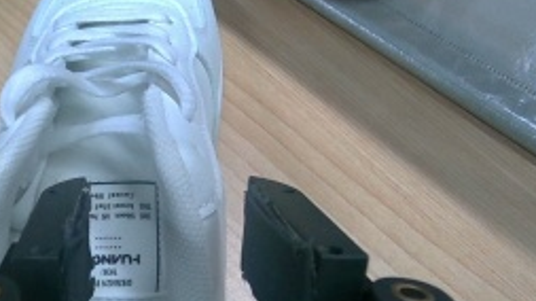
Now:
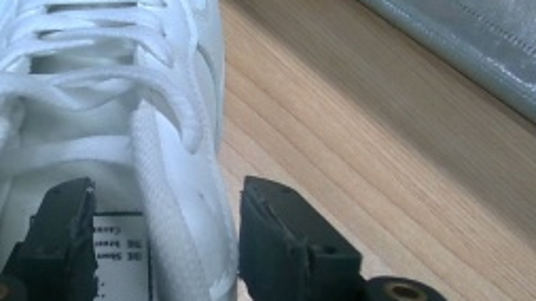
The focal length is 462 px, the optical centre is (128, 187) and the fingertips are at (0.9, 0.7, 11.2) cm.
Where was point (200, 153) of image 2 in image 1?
[195, 122]
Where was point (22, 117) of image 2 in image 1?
[58, 105]
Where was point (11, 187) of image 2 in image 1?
[47, 163]
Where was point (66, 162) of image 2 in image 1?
[92, 136]
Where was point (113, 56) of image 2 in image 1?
[130, 59]
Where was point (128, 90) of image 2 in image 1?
[141, 82]
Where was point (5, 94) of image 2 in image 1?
[49, 78]
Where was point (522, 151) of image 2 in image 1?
[481, 150]
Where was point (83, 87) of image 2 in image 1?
[106, 81]
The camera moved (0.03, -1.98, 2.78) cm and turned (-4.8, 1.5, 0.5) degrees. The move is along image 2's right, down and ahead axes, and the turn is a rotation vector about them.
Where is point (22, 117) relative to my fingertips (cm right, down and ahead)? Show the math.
In image 1: (58, 105)
Lens distortion: small
Corrected for the turn = (58, 105) rotated by (4.8, -1.5, -0.5) degrees = (43, 65)
Shift in y = 65 - 117 = -52 px
Pixels from centre = 65 - 187 = -122 px
Depth = (focal length × move down - pixels from centre × move ahead) / shift = (462 × (-1.98) - (-122) × 2.78) / (-52) = (-914.76 - (-339.16)) / (-52) = -575.6 / (-52) = 11.1 cm
Right of the camera = (x - centre x) × depth / focal length = (22 - 128) × 11.1 / 462 = -2.5 cm
Down from the camera = (y - centre y) × depth / focal length = (117 - 187) × 11.1 / 462 = -1.7 cm
From the fingertips = (right, down, depth) - fingertips = (-2.5, -1.7, 11.1) - (0.9, 0.7, 11.2) = (-3.4, -2.4, -0.1) cm
Would closing now pinch that exact spot? no
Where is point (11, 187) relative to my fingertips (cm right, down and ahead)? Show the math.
In image 1: (47, 163)
Lens distortion: small
Corrected for the turn = (47, 163) rotated by (4.8, -1.5, -0.5) degrees = (33, 124)
Shift in y = 124 - 187 = -63 px
Pixels from centre = 124 - 187 = -63 px
Depth = (focal length × move down - pixels from centre × move ahead) / shift = (462 × (-1.98) - (-63) × 2.78) / (-63) = (-914.76 - (-175.14)) / (-63) = -739.62 / (-63) = 11.7 cm
Right of the camera = (x - centre x) × depth / focal length = (11 - 128) × 11.7 / 462 = -3.0 cm
Down from the camera = (y - centre y) × depth / focal length = (187 - 187) × 11.7 / 462 = 0.0 cm
From the fingertips = (right, down, depth) - fingertips = (-3.0, 0.0, 11.7) - (0.9, 0.7, 11.2) = (-3.9, -0.7, 0.5) cm
Would closing now pinch that exact spot? maybe
